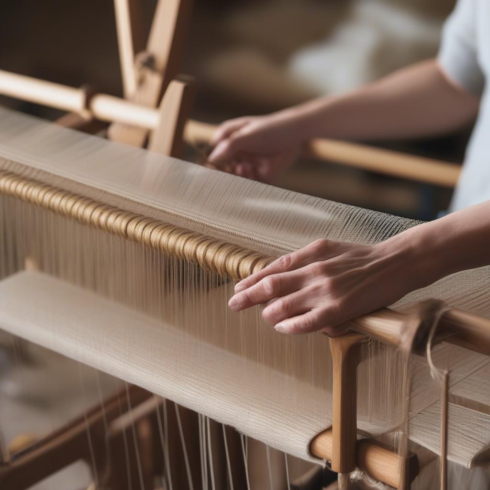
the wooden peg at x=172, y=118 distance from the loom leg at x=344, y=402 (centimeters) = 57.1
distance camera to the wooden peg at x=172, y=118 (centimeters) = 141.9
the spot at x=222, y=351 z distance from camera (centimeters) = 112.2
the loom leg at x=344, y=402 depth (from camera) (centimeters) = 97.2
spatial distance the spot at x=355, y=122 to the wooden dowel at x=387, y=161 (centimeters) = 9.0
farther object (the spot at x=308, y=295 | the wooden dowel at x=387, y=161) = wooden dowel at x=387, y=161
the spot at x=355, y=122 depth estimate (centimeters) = 156.9
